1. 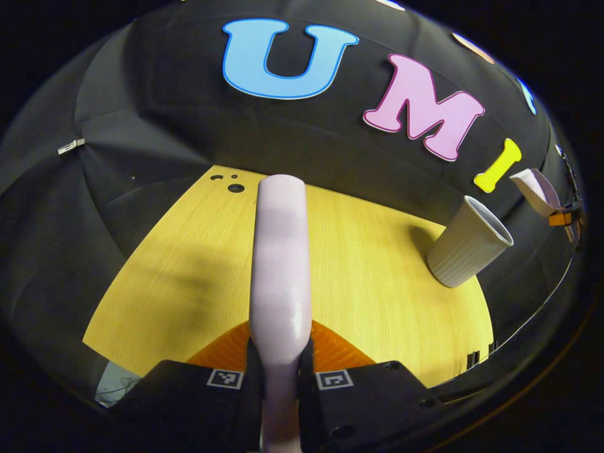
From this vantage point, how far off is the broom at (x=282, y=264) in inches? ~4.4 inches.
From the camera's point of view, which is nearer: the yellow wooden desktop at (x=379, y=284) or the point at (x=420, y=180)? The yellow wooden desktop at (x=379, y=284).
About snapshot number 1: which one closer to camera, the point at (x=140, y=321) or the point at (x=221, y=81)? The point at (x=140, y=321).
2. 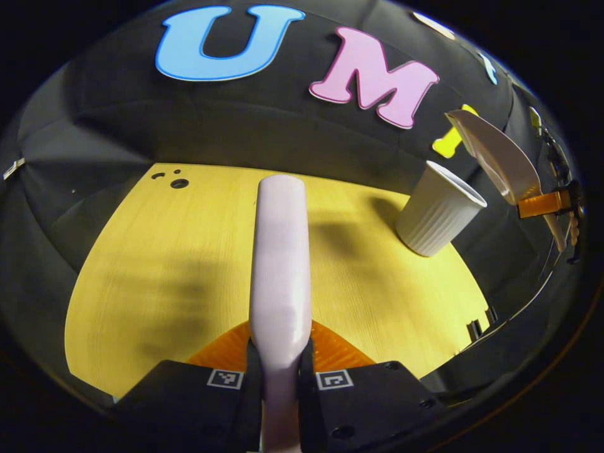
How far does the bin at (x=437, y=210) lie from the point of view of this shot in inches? ~16.7 inches.
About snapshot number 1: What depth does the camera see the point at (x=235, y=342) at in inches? ~3.7 inches.
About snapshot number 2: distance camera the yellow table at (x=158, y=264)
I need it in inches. ~11.0 inches.
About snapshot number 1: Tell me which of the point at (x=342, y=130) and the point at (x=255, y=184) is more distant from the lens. The point at (x=255, y=184).
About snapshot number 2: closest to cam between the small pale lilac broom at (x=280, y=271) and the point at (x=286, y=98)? The small pale lilac broom at (x=280, y=271).
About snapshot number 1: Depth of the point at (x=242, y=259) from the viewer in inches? ~15.4 inches.
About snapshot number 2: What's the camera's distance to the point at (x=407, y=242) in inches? ~20.8 inches.
